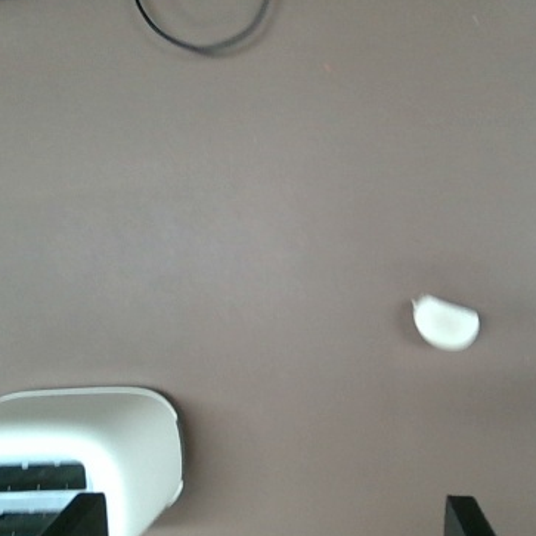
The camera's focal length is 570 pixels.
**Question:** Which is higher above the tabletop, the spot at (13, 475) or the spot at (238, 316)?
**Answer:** the spot at (13, 475)

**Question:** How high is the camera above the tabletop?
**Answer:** 60.6 cm

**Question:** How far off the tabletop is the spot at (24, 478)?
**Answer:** 12.1 cm

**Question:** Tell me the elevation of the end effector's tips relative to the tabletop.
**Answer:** 44.8 cm

